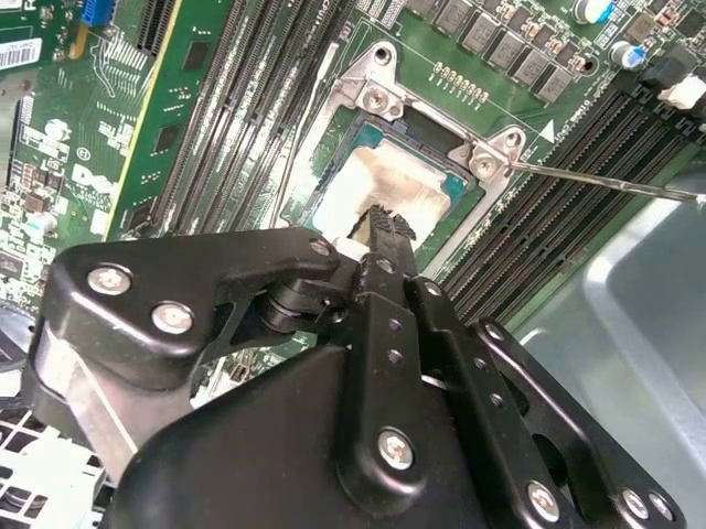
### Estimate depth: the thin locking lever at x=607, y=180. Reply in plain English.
15.9cm, roughly.

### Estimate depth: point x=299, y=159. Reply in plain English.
16.5cm, roughly.

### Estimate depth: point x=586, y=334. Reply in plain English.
17.4cm, roughly.

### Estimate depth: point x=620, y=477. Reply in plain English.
8.6cm, roughly.

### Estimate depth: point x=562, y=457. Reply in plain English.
9.8cm, roughly.

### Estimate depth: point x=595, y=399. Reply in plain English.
15.6cm, roughly.

